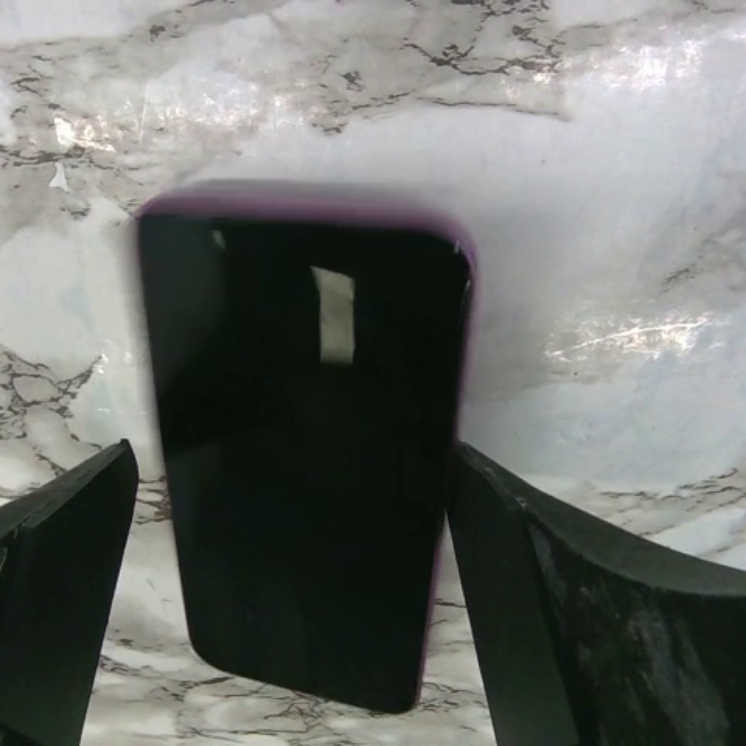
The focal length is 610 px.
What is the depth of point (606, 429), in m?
0.142
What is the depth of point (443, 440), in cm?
13.7
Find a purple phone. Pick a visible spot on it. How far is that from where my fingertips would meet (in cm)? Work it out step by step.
Where the fingertips would meet: pixel (288, 457), depth ≈ 14.9 cm
Purple phone: pixel (306, 310), depth ≈ 12.7 cm
Forward = object depth - fingertip depth = 12.7 - 14.9 = -2.2 cm
Right of the fingertips ≈ 0.5 cm
Down from the fingertips ≈ -3.3 cm
Distance = √(forward² + right² + down²) = √((-2.2)² + 0.5² + (-3.3)²) = 4.0 cm
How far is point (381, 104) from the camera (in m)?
0.119
